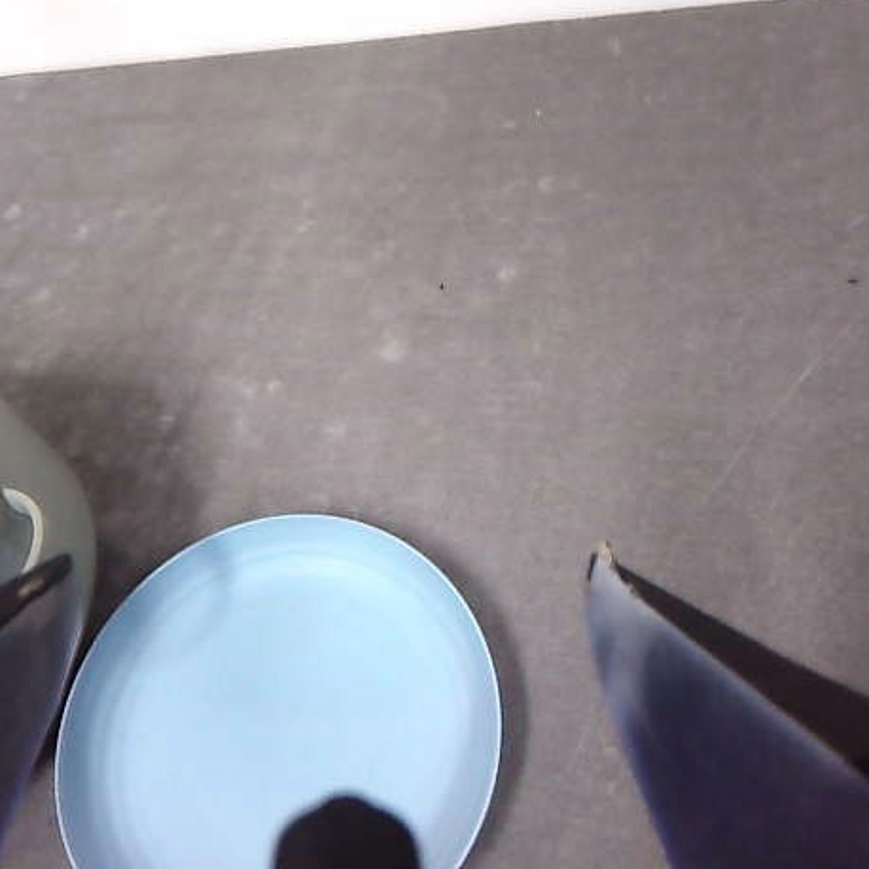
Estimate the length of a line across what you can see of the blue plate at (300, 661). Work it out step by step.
True size ≈ 14.2 cm
Edge pixels: (279, 517), (279, 833)
Size in the image = 833 − 517 = 316 px
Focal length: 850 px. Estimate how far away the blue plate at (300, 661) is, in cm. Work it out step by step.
Depth = focal length × true size ÷ size in the image = 850 × 14.2 ÷ 316 = 38.2 cm
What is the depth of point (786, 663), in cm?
9.6
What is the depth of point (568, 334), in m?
0.48
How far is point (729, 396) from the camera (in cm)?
43.6
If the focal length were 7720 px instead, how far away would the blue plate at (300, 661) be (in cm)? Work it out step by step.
Depth = focal length × true size ÷ size in the image = 7720 × 14.2 ÷ 316 = 346.9 cm
